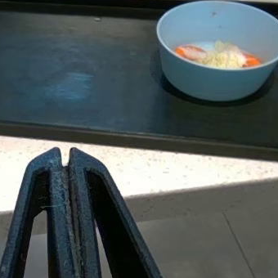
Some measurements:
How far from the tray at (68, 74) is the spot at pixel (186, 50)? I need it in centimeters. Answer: 12.0 cm
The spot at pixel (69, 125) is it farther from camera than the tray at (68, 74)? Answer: nope
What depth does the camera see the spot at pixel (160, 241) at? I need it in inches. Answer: 54.2 in
